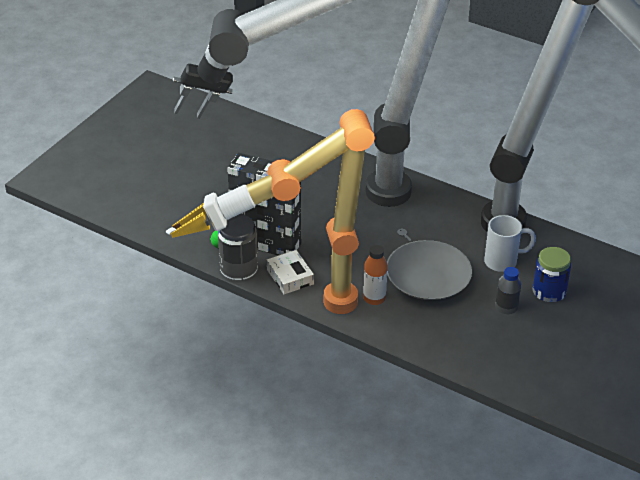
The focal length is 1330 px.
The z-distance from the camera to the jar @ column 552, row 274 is 2.79 metres.
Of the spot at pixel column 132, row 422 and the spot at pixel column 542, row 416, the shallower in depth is the spot at pixel column 542, row 416.
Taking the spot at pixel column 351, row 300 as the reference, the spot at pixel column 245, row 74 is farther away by 1.92 metres.
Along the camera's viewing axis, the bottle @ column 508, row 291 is 2.77 metres out.
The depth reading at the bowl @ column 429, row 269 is 2.91 metres.
